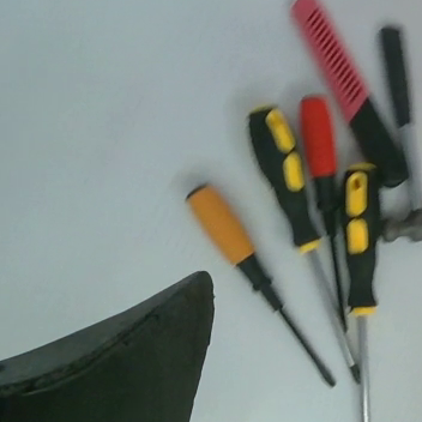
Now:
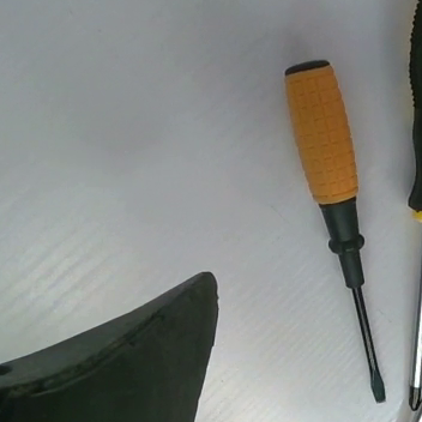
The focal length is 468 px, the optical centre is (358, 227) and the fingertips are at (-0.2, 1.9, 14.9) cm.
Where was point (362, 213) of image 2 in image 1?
[267, 261]
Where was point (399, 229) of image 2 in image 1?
[296, 263]
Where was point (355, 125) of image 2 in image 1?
[238, 211]
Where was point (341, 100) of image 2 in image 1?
[223, 200]
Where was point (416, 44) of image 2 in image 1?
[254, 154]
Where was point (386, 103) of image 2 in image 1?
[256, 192]
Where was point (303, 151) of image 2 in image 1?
[213, 237]
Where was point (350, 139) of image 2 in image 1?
[237, 220]
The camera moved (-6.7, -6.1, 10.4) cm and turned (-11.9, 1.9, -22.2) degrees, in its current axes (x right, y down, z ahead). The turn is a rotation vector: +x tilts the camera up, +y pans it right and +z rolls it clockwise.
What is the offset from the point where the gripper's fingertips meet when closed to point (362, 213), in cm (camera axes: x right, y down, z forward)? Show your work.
Match in image 1: (267, 261)
Lens distortion: small
Corrected for the turn = (267, 261) rotated by (11.9, -1.9, 22.2) degrees = (262, 125)
Disparity in x = 262 − 362 = -100 px
Pixels from centre = 262 − 358 = -96 px
Depth = (focal length × move right − pixels from centre × move ahead) / disparity = (468 × (-6.7) − (-96) × 10.4) / (-100) = (-3135.6 − (-998.4)) / (-100) = -2137.2 / (-100) = 21.4 cm
Right of the camera = (x − centre x) × depth / focal length = (362 − 358) × 21.4 / 468 = 0.2 cm
Down from the camera = (y − centre y) × depth / focal length = (213 − 227) × 21.4 / 468 = -0.6 cm
From the fingertips = (right, down, depth) − fingertips = (0.2, -0.6, 21.4) − (-0.2, 1.9, 14.9) = (0.4, -2.5, 6.5) cm
Between the fingers? no
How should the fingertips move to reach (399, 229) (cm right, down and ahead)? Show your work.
Match in image 1: (296, 263)
Lens distortion: small
Corrected for the turn = (296, 263) rotated by (11.9, -1.9, 22.2) degrees = (289, 138)
Disparity in x = 289 − 399 = -110 px
Pixels from centre = 289 − 358 = -69 px
Depth = (focal length × move right − pixels from centre × move ahead) / disparity = (468 × (-6.7) − (-69) × 10.4) / (-110) = (-3135.6 − (-717.6)) / (-110) = -2418 / (-110) = 22.0 cm
Right of the camera = (x − centre x) × depth / focal length = (399 − 358) × 22.0 / 468 = 1.9 cm
Down from the camera = (y − centre y) × depth / focal length = (229 − 227) × 22.0 / 468 = 0.1 cm
From the fingertips = (right, down, depth) − fingertips = (1.9, 0.1, 22.0) − (-0.2, 1.9, 14.9) = (2.1, -1.8, 7.1) cm
Between the fingers? no
